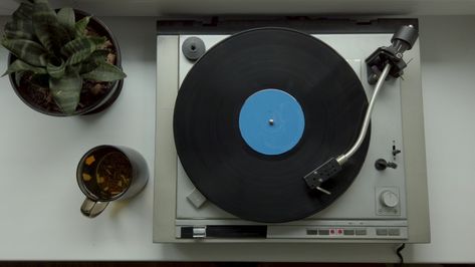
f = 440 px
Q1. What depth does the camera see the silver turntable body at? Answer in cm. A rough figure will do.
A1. 67

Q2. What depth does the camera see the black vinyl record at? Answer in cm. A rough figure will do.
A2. 67

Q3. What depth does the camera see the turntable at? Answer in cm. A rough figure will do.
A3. 67

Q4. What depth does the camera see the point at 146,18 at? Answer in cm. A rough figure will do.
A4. 78

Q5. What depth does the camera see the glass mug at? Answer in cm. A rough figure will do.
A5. 71

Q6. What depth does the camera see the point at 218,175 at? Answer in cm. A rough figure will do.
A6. 66

